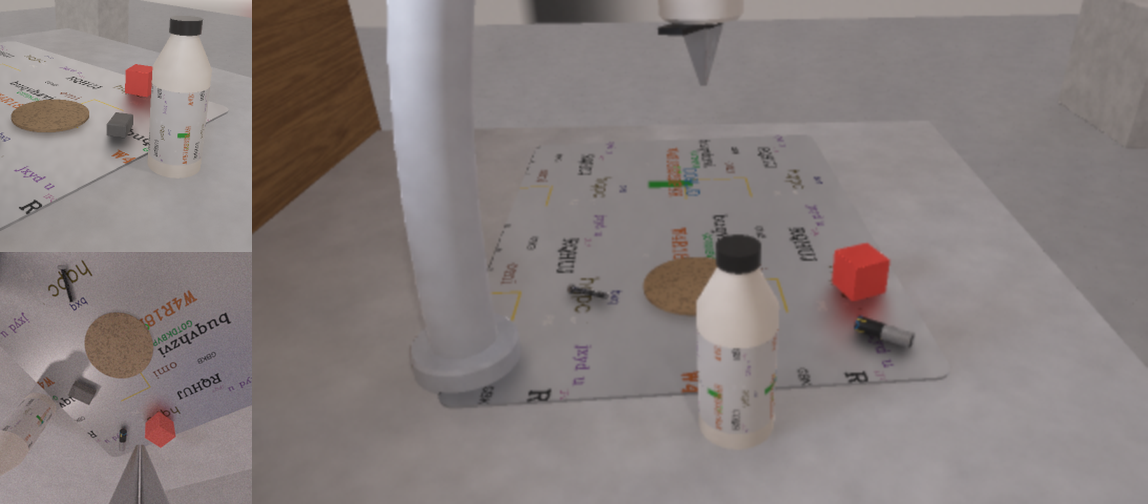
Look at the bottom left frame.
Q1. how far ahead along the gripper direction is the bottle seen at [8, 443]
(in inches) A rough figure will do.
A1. 4 in

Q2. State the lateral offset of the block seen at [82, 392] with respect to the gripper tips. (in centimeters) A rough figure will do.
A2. 10 cm left

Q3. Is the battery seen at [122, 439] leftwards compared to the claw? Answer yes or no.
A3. Yes

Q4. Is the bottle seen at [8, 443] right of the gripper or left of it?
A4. Left

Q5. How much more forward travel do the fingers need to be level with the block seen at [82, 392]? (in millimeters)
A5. 181 mm

